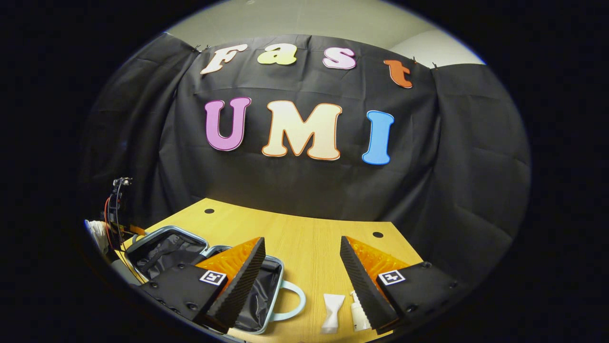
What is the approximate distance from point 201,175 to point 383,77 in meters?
1.287

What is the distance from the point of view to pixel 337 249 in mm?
529

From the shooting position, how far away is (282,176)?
76.3 centimetres

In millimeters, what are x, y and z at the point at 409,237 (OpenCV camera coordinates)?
(805, 528, 857)

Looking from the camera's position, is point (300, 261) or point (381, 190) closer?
point (300, 261)

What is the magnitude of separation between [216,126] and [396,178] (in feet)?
3.454

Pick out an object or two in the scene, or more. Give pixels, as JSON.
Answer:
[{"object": "white tube", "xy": [331, 312]}, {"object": "white bottle", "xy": [358, 312]}]

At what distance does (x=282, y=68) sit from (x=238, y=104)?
33.5 centimetres

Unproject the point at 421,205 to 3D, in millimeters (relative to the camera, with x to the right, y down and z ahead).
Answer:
(808, 228, 793)

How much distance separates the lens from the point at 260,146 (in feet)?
2.376

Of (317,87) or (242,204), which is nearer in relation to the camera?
(317,87)

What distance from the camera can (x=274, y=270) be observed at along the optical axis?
35.2cm

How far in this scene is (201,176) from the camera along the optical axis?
2.488 feet

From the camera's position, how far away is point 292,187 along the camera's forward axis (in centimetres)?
77.9

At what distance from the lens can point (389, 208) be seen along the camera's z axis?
31.56 inches

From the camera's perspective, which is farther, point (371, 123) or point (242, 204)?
point (242, 204)

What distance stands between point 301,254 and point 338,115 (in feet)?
2.384

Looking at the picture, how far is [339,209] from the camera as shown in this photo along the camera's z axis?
31.78 inches
